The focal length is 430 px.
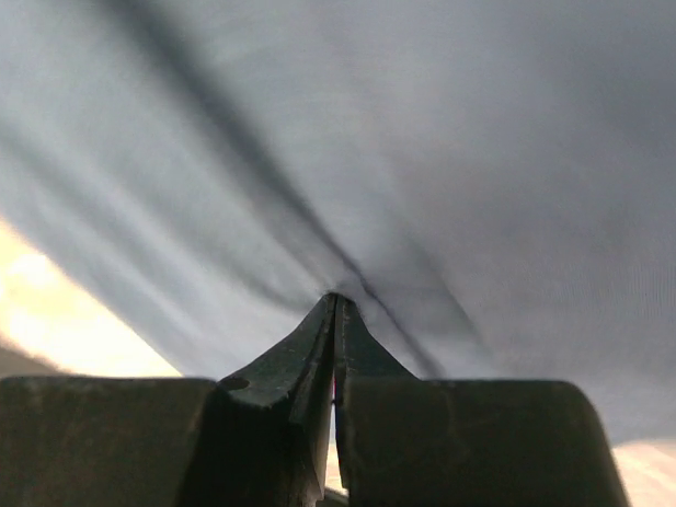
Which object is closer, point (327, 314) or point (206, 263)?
point (327, 314)

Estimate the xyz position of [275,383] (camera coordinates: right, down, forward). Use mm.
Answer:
(-11, 23, 76)

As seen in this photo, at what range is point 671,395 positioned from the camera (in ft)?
0.453

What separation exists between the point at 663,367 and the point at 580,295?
0.138ft

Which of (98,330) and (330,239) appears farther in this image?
(98,330)

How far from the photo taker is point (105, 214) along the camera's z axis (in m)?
0.163

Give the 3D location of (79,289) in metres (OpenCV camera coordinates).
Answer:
(-0.120, 0.017, 0.202)

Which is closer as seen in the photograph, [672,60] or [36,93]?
[672,60]

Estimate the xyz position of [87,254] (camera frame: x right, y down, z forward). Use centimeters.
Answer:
(-10.5, 0.0, 18.3)

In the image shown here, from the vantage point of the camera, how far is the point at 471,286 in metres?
0.131

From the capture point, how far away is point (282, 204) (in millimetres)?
132

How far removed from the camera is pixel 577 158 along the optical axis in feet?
0.303

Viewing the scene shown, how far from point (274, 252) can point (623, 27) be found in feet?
0.366

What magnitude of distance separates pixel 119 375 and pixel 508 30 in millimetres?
274

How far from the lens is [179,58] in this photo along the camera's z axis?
4.24 inches

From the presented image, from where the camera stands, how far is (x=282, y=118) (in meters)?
0.110

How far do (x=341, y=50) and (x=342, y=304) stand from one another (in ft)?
0.239

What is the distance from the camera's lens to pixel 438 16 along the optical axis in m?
0.081

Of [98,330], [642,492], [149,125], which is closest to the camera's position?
[149,125]

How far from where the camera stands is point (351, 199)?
121 millimetres

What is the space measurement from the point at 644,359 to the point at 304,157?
0.398 feet

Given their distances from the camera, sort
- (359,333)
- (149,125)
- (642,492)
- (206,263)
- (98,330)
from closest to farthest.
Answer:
1. (359,333)
2. (149,125)
3. (206,263)
4. (642,492)
5. (98,330)
